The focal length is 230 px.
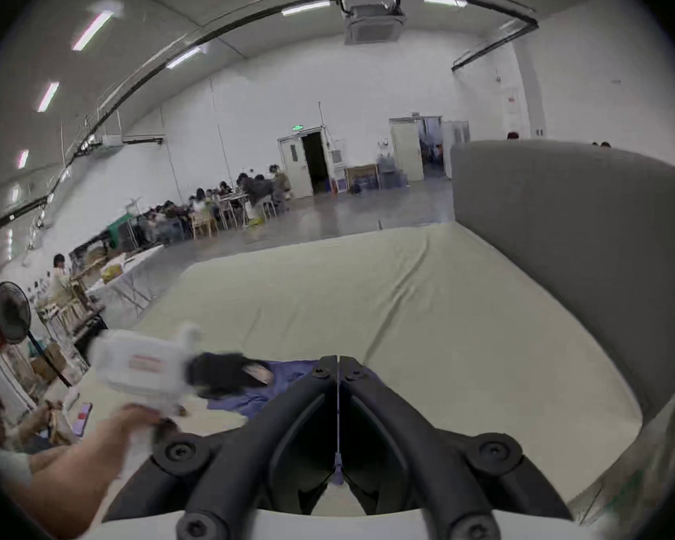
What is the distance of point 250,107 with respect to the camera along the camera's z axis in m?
5.745

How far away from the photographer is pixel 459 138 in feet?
16.550

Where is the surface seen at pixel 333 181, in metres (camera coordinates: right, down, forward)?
(-0.132, -2.796, 6.792)

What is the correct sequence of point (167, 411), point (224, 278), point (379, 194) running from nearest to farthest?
1. point (167, 411)
2. point (224, 278)
3. point (379, 194)

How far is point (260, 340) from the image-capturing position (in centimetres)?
68.9

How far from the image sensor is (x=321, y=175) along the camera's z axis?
7.134 meters

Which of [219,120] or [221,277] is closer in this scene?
[221,277]

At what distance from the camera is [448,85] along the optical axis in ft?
16.569

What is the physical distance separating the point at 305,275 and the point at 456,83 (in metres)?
8.161

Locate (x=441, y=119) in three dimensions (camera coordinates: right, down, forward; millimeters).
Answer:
(3289, -4746, 5652)

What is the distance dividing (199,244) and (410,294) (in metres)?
5.033

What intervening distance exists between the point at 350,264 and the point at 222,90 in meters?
8.330

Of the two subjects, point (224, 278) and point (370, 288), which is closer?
point (370, 288)

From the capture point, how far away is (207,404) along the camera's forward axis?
47.8 centimetres

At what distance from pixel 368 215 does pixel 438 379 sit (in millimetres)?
3565

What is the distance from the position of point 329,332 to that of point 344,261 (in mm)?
490

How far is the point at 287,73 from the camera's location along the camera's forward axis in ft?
17.133

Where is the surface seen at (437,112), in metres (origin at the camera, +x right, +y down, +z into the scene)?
(3.159, -4.934, 5.557)

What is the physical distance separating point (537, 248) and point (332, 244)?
1.067 m

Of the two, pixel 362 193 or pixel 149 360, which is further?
pixel 362 193

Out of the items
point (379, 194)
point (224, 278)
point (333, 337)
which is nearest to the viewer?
point (333, 337)

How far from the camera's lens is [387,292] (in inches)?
31.50

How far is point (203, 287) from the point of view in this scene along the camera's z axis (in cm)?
114.8
